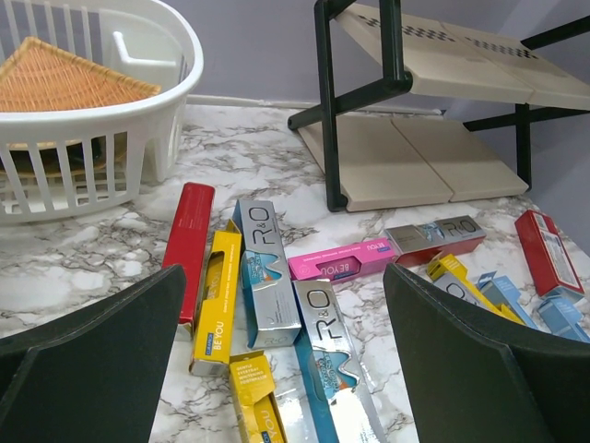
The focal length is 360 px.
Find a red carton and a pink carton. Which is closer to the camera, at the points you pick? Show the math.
Red carton: at (554, 274), depth ~ 56.8 cm
Pink carton: at (345, 263), depth ~ 47.0 cm
Depths: 47.0 < 56.8
Answer: pink carton
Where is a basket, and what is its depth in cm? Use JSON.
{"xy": [72, 161], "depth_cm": 37.4}
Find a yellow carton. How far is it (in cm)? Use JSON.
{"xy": [251, 377], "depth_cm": 33.4}
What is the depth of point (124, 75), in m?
0.484
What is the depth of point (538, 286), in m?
0.588
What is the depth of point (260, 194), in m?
0.554
